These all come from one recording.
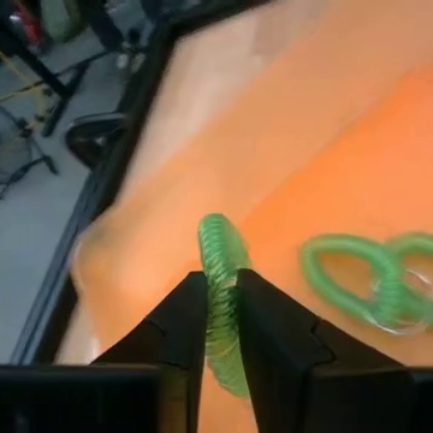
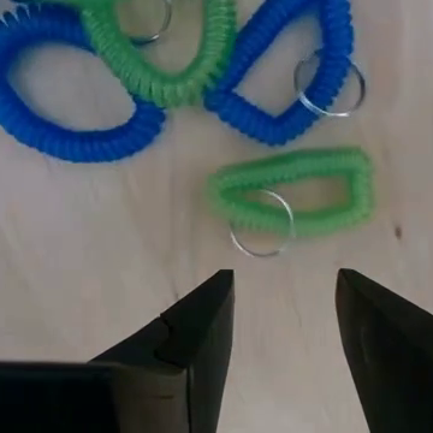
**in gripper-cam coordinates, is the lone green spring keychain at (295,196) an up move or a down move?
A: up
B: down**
A: up

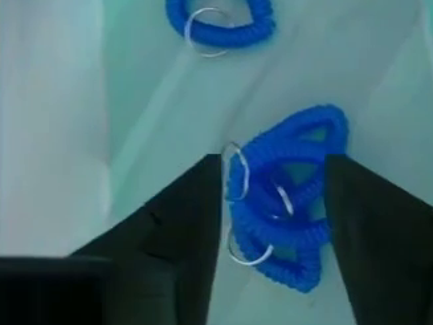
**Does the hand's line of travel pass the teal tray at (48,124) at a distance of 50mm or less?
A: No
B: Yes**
A: No

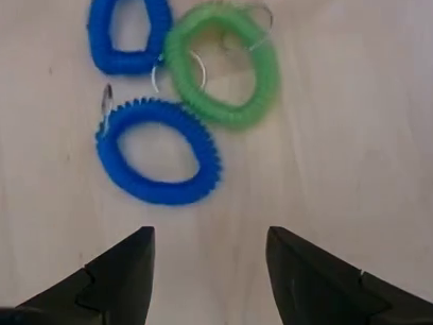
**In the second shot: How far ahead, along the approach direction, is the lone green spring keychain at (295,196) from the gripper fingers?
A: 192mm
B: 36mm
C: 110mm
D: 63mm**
B: 36mm

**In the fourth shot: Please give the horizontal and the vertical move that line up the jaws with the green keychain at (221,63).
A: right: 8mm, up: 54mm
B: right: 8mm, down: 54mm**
A: right: 8mm, up: 54mm

